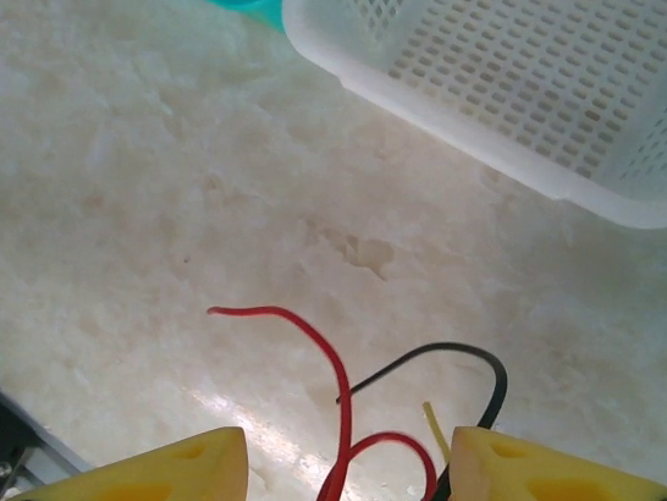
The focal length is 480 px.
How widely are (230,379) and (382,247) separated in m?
0.162

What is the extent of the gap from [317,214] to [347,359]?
0.116 meters

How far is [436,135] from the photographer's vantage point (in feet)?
0.876

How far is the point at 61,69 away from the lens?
0.465 metres

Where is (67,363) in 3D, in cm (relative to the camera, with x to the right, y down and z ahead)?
(-23.5, 10.0, 42.4)

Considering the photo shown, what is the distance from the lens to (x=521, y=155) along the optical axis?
9.86 inches

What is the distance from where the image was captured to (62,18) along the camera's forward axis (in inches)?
18.57

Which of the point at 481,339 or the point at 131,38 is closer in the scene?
the point at 481,339

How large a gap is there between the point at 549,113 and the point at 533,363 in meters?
0.180

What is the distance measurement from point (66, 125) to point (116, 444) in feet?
0.961

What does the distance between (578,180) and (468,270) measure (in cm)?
12.3

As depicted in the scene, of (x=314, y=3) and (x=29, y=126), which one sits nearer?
(x=314, y=3)

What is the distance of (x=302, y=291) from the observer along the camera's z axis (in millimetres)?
381

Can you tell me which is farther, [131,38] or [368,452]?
[131,38]

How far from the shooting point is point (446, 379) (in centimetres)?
34.6

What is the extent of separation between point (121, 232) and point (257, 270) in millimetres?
133

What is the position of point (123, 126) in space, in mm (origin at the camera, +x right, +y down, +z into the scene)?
(-189, -111, 440)

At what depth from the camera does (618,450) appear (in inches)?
12.33

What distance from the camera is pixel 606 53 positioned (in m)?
0.339

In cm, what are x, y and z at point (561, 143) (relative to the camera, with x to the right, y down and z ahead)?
(16.3, -7.6, 34.0)

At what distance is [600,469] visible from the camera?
0.069 metres

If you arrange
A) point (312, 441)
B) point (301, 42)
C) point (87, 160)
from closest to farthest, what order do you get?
point (301, 42), point (312, 441), point (87, 160)

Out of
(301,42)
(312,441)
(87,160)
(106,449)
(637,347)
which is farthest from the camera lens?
(87,160)
